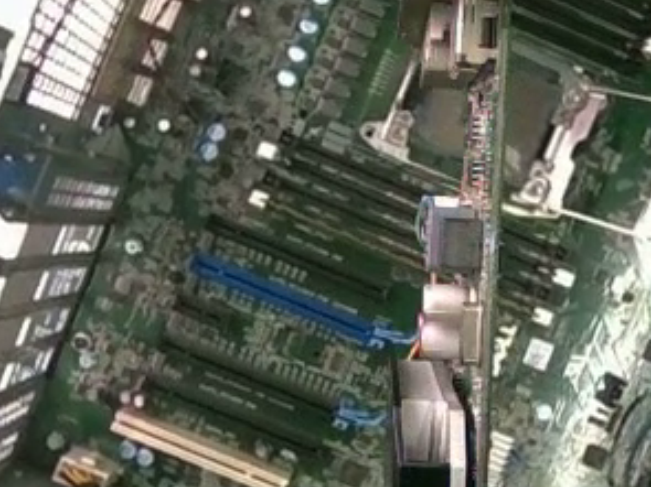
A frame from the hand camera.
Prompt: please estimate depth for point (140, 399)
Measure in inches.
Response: 16.1

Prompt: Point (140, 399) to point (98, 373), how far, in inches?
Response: 1.1

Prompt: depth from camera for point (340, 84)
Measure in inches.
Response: 16.2

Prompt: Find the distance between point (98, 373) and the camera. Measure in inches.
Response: 16.5

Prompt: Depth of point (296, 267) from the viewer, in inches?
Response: 16.2

